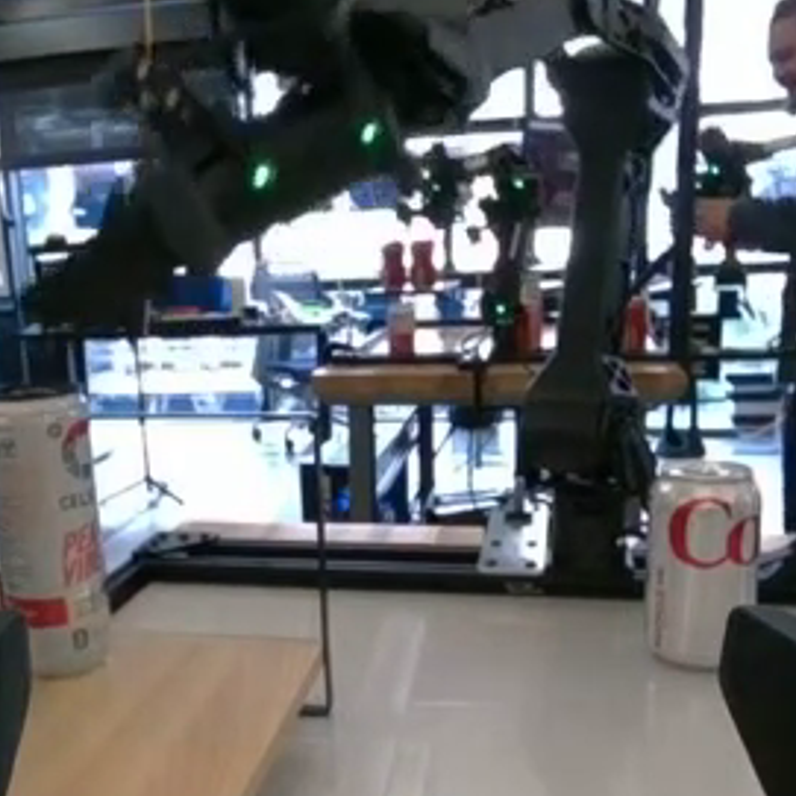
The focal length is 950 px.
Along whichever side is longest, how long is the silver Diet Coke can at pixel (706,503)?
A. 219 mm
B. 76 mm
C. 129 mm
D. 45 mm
C
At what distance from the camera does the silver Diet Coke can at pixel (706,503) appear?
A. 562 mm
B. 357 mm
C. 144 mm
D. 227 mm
A
